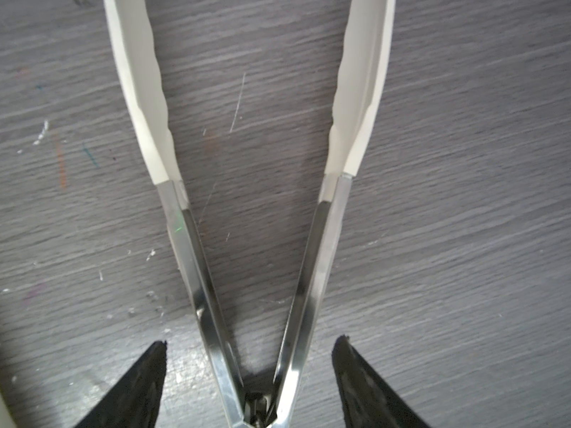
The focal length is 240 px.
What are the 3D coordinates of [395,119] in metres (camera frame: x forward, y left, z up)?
(0.136, -0.056, 0.047)

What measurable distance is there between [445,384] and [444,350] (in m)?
0.019

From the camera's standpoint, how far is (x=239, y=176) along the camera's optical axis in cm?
11.8

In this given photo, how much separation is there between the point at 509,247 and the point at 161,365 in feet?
0.616

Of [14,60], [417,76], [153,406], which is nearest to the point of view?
[153,406]

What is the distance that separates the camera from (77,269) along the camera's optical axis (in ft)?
0.335

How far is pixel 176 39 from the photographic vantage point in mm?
108

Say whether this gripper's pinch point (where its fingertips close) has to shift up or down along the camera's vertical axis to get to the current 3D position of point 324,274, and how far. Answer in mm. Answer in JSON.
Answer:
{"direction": "up", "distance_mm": 27}

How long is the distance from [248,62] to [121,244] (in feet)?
0.342

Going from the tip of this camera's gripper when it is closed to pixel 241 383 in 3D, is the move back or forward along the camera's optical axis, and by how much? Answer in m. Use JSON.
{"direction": "forward", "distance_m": 0.028}

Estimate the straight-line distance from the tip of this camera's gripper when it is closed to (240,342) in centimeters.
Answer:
3.3

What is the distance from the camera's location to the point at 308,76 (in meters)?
0.124

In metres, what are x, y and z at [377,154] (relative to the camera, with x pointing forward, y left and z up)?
(0.135, -0.047, 0.029)

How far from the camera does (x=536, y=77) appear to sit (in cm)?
15.4

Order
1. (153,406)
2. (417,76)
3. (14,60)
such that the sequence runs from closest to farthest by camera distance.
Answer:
(153,406) → (14,60) → (417,76)

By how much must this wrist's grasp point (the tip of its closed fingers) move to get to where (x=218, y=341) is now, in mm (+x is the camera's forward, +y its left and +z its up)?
(7, 14, 0)

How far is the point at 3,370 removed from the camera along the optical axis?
0.095 meters

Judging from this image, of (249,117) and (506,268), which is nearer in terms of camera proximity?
(249,117)

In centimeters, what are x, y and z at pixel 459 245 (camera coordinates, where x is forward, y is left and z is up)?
(14.8, -9.5, -1.7)

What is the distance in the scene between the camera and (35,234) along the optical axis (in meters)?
0.097

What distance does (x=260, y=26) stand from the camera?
11.8 cm

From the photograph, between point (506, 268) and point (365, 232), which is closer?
point (365, 232)

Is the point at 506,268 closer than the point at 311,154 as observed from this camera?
No

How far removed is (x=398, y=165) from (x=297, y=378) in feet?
0.369

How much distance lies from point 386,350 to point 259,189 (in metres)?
0.109

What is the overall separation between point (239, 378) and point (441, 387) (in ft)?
0.382

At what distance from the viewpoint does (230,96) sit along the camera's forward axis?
0.379 ft
